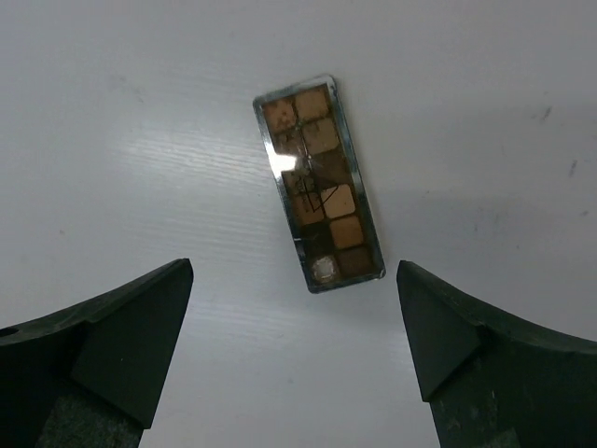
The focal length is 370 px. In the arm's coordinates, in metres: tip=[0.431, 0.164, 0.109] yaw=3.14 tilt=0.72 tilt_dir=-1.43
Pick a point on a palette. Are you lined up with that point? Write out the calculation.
Palette: at (305, 135)
Going straight down, the gripper lands at: (315, 229)
Error right in the image ~ -0.006 m
Error up in the image ~ 0.059 m
Image right, in the arm's axes = (cos(yaw), sin(yaw)) = (cos(3.14), sin(3.14)) = (-1.000, 0.002)
Image up, in the arm's axes = (-sin(yaw), cos(yaw)) = (-0.002, -1.000)
Move = error right * image right + error up * image up = -0.006 * (-1.000, 0.002) + 0.059 * (-0.002, -1.000) = (0.006, -0.059) m
New position = tip + move = (0.431, 0.164) + (0.006, -0.059) = (0.437, 0.105) m
Length of the move = sqrt(0.006**2 + (-0.059)**2) = 0.059 m
Lined up (within 0.02 m)? 0.059 >= 0.02, so no
